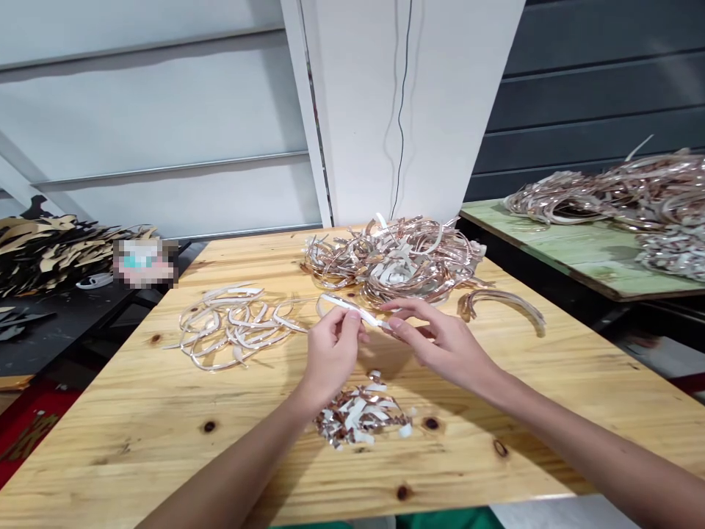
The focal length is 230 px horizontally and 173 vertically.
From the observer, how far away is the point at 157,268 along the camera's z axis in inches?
21.68

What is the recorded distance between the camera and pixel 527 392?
0.240m

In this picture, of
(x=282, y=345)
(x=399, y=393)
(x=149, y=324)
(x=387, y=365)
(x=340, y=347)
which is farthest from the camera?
(x=149, y=324)

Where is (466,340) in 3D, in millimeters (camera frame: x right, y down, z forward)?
(114, 104, 254)

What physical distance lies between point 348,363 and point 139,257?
26.23 inches

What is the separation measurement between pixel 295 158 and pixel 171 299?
0.620m

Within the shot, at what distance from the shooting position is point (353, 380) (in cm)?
31.8

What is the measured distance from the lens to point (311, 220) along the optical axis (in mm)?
816

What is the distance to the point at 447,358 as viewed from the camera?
0.792 ft

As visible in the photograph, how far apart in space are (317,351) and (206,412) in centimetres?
20.0

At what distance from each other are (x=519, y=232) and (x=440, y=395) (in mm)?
583

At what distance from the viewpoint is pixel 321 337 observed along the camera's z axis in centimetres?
26.2

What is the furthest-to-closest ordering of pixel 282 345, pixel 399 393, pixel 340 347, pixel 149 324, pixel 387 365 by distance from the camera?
pixel 149 324 → pixel 282 345 → pixel 387 365 → pixel 399 393 → pixel 340 347

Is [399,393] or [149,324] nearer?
[399,393]

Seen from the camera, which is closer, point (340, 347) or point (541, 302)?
point (340, 347)

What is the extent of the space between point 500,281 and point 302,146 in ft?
2.218

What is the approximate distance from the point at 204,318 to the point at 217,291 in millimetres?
88

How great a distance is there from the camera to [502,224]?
71.6cm

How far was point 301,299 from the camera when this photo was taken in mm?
473

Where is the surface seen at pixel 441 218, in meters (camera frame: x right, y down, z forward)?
(0.303, -0.213, 0.861)

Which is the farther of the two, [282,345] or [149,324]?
[149,324]

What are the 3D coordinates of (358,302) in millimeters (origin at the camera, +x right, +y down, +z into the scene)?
(8, 102, 470)

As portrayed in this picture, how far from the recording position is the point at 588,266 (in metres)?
0.523
